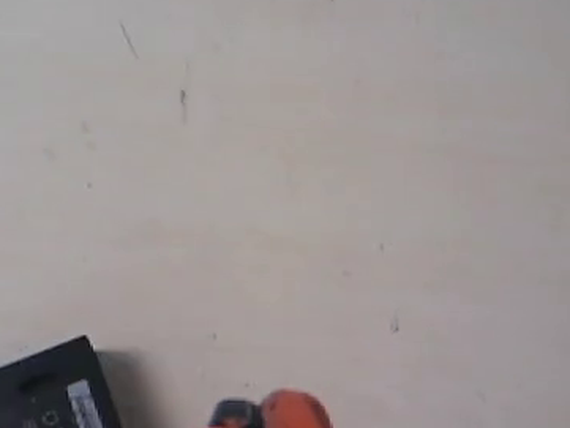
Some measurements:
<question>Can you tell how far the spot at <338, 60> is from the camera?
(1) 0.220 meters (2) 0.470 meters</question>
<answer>(2)</answer>
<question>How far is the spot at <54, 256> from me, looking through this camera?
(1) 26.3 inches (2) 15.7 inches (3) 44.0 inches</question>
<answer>(2)</answer>
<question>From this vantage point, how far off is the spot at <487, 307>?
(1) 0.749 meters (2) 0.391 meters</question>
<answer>(2)</answer>
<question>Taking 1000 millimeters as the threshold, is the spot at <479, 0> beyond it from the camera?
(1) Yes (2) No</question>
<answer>(2)</answer>
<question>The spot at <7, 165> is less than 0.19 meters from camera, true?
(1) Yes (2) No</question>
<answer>(2)</answer>
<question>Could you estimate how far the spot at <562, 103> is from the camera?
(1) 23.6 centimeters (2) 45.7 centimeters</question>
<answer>(2)</answer>
